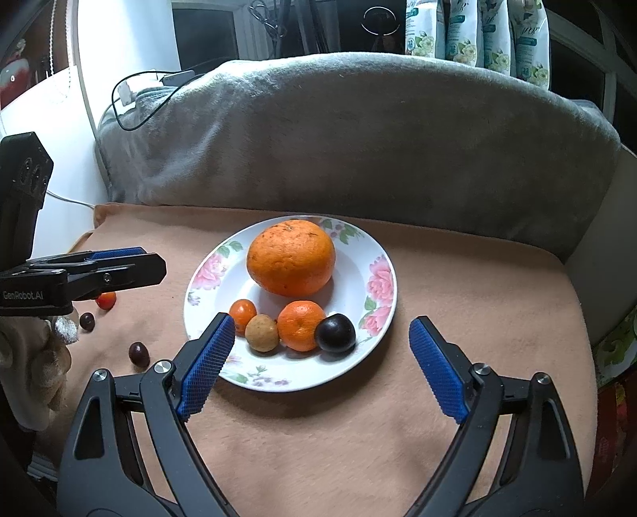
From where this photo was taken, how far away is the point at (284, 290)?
Roughly 185 mm.
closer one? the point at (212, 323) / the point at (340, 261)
The point at (212, 323).
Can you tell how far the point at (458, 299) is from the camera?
Roughly 190 mm.
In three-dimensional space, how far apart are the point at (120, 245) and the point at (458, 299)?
Roughly 475 mm.
